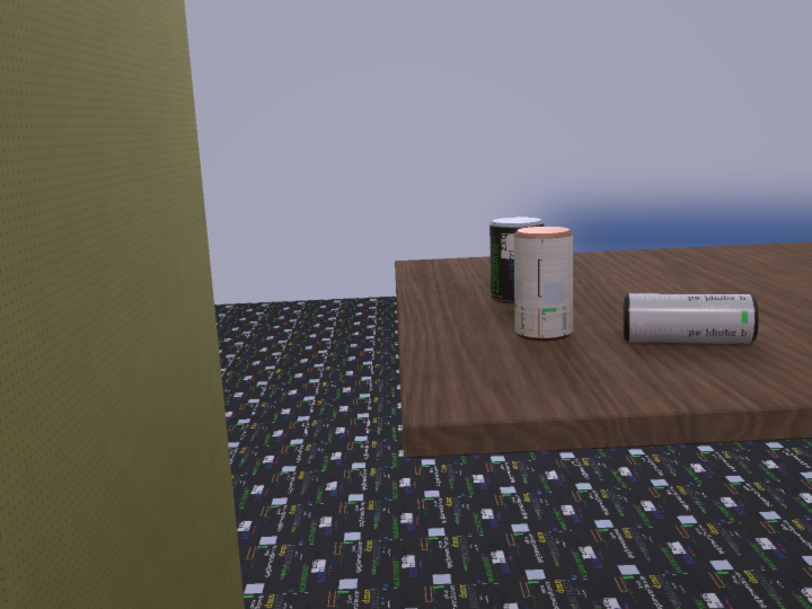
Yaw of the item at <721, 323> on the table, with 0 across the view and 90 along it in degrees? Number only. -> 12
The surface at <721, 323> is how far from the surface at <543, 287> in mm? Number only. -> 188
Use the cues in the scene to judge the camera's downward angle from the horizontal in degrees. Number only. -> 13
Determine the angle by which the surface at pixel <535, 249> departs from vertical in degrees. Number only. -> 0
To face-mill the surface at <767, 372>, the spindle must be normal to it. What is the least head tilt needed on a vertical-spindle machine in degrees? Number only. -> 0
